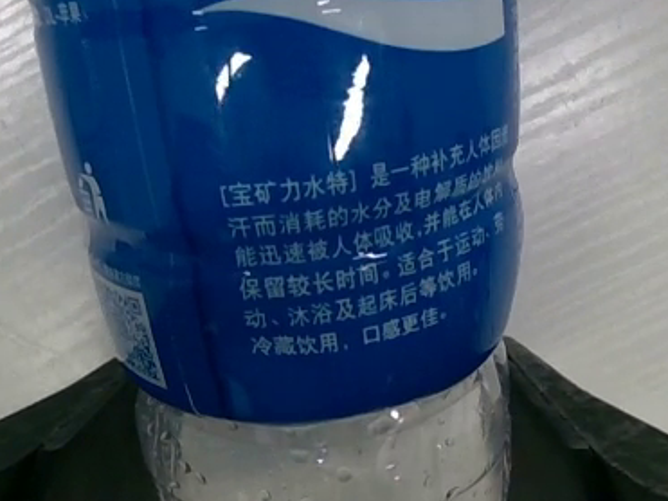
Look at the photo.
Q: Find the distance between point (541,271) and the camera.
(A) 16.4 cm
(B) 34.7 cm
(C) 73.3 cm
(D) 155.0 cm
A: A
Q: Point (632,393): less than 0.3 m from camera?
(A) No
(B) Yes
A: B
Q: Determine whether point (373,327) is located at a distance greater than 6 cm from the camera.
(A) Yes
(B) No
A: A
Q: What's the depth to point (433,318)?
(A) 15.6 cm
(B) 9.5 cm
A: B
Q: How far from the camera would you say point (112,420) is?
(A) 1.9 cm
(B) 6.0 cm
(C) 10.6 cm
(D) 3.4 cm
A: C
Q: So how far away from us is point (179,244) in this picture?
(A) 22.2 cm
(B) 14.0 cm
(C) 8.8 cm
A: C
